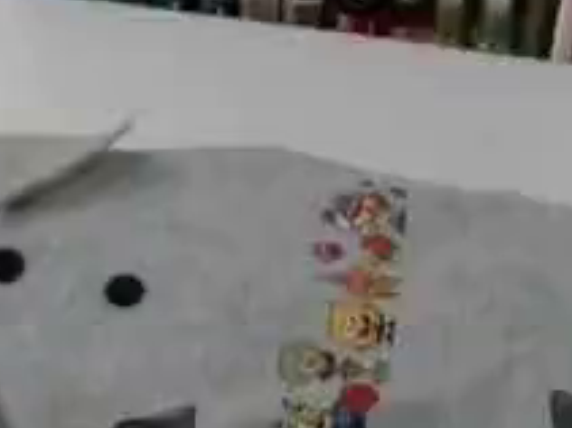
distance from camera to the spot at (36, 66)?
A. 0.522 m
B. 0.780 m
A
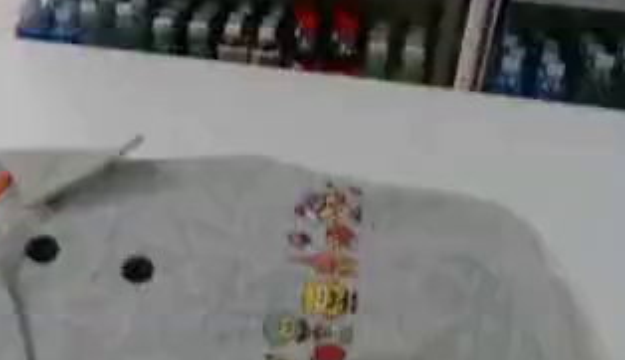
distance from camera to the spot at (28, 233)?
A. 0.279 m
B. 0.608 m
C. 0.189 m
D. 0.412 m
A
